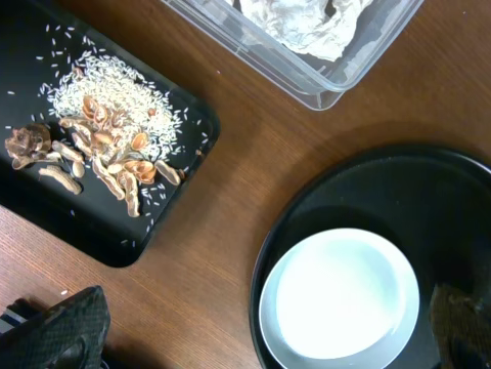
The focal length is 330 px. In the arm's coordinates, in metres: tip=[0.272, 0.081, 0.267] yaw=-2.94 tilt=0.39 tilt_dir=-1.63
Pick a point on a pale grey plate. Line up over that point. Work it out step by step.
Pale grey plate: at (339, 300)
Going straight down, the gripper lands at: (245, 194)
Gap right in the image ≈ 0.111 m
Gap up in the image ≈ -0.126 m
Image right, in the arm's axes = (cos(yaw), sin(yaw)) = (cos(-2.94), sin(-2.94)) = (-0.980, -0.200)
Image up, in the arm's axes = (-sin(yaw), cos(yaw)) = (0.200, -0.980)
Move = gap right · image right + gap up · image up = 0.111 · (-0.980, -0.200) + (-0.126) · (0.200, -0.980) = (-0.134, 0.101) m
Target = tip + move = (0.272, 0.081) + (-0.134, 0.101) = (0.138, 0.182) m
Distance to move = √((-0.134)² + 0.101²) = 0.168 m
Lined up to begin with (within 0.02 m)? 0.168 ≥ 0.02, so no
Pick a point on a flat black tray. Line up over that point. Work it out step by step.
Flat black tray: at (5, 62)
Going straight down, the gripper lands at: (245, 194)
Gap right in the image ≈ -0.240 m
Gap up in the image ≈ 0.134 m
Image right, in the arm's axes = (cos(yaw), sin(yaw)) = (cos(-2.94), sin(-2.94)) = (-0.980, -0.200)
Image up, in the arm's axes = (-sin(yaw), cos(yaw)) = (0.200, -0.980)
Move = gap right · image right + gap up · image up = -0.240 · (-0.980, -0.200) + 0.134 · (0.200, -0.980) = (0.262, -0.083) m
Target = tip + move = (0.272, 0.081) + (0.262, -0.083) = (0.534, -0.002) m
Distance to move = √(0.262² + (-0.083)²) = 0.275 m
Lined up to begin with (within 0.02 m)? 0.275 ≥ 0.02, so no
